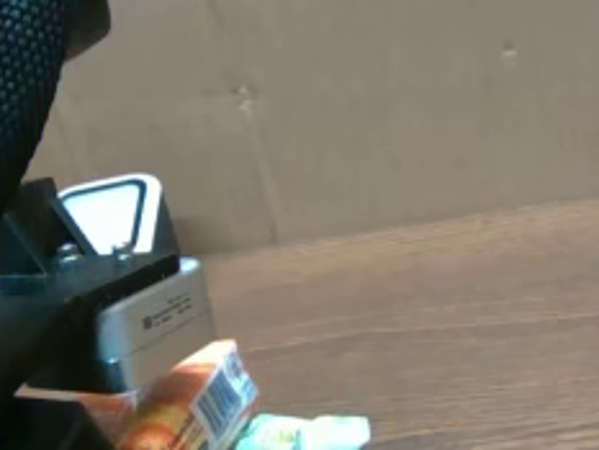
- Compared with pixel (127,428), is pixel (356,263) closer to the camera? (Y/N)
- N
- Does pixel (546,302) or pixel (595,155) sit farther from the camera?
- pixel (595,155)
- Camera-to-pixel (24,93) range?
- 13.1 centimeters
- How far does the camera sit from pixel (327,27)?
- 58.9 centimeters
- How far does pixel (209,173) lie from the point of view of this shot?
- 65.1 centimeters
- Straight-line distance, pixel (127,428) to pixel (546,302)?
- 33.9 centimeters
